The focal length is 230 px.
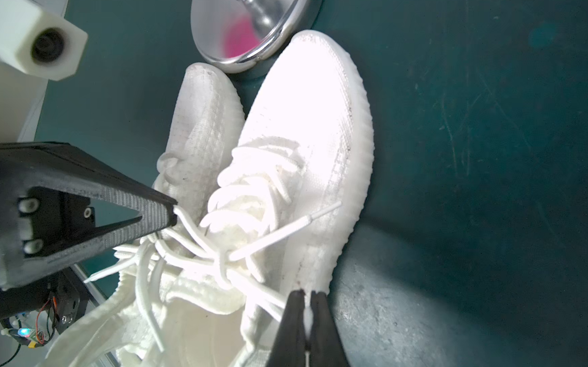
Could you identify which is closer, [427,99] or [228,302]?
[228,302]

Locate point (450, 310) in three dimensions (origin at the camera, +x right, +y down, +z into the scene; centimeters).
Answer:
(9.5, 7.2, 13.7)

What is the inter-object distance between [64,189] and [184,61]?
0.206 m

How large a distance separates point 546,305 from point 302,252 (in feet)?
0.437

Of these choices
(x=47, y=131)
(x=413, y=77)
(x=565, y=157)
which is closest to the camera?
(x=565, y=157)

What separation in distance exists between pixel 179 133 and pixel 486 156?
0.234m

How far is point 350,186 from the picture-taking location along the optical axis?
0.147m

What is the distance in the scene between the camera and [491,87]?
138mm

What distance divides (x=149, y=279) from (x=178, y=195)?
56mm

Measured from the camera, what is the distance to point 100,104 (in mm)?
360

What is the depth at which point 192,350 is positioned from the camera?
13.4 centimetres

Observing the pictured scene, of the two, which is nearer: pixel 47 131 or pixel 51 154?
pixel 51 154

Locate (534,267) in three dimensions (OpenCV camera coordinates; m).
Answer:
(0.133, 0.043, 0.122)

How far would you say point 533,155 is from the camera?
0.126m

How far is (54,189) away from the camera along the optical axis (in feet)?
0.427

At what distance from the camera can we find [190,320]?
137 mm

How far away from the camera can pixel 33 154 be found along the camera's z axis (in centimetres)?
11.9
